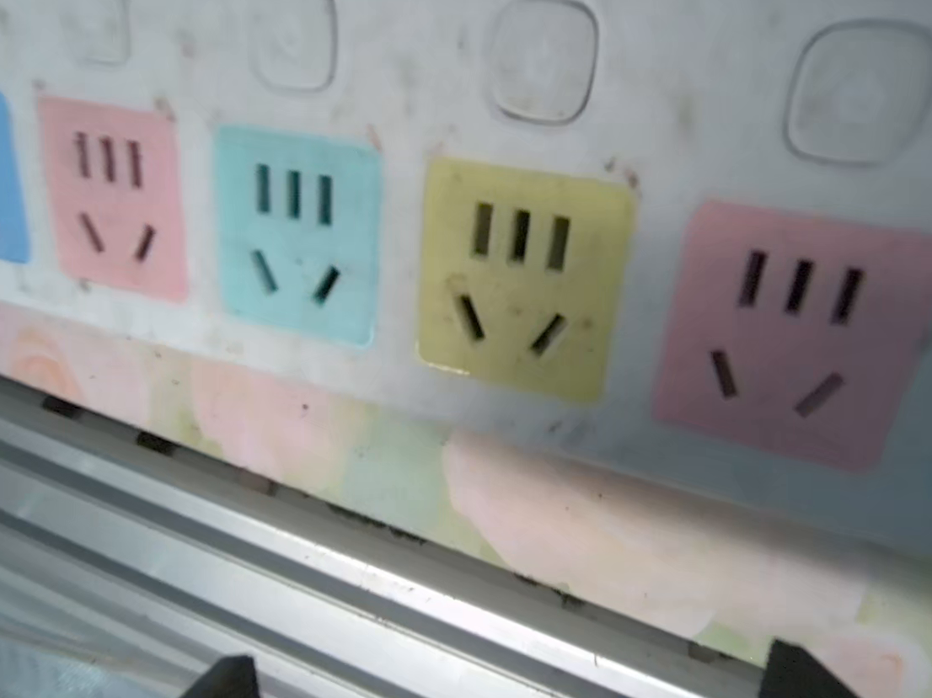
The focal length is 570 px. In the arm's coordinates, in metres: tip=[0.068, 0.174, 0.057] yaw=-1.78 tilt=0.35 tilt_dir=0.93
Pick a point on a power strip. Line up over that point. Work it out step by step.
Power strip: pixel (818, 221)
Going straight down, the gripper lands at: (558, 511)
Gap right in the picture ~ 0.041 m
Gap up in the picture ~ 0.069 m
Picture right, in the arm's axes = (cos(yaw), sin(yaw)) = (cos(-1.78), sin(-1.78)) = (-0.208, -0.978)
Picture up, in the arm's axes = (-sin(yaw), cos(yaw)) = (0.978, -0.208)
Move = gap right * picture right + gap up * picture up = 0.041 * (-0.208, -0.978) + 0.069 * (0.978, -0.208) = (0.059, -0.054) m
Goal = tip + move = (0.068, 0.174) + (0.059, -0.054) = (0.127, 0.120) m
Distance to move = sqrt(0.059**2 + (-0.054)**2) = 0.080 m
Lined up to begin with (within 0.02 m)? 0.080 >= 0.02, so no
